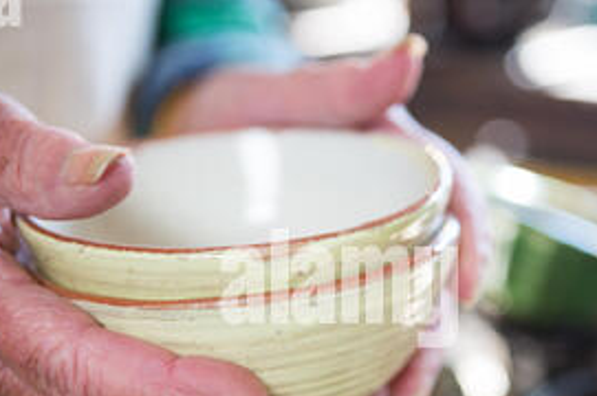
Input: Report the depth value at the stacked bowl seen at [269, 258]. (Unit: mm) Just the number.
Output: 440
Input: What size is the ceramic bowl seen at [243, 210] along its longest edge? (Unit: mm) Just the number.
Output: 150
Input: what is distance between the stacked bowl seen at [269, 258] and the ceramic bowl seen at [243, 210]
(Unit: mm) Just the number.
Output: 122
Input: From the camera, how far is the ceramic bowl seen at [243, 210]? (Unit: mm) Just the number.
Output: 559
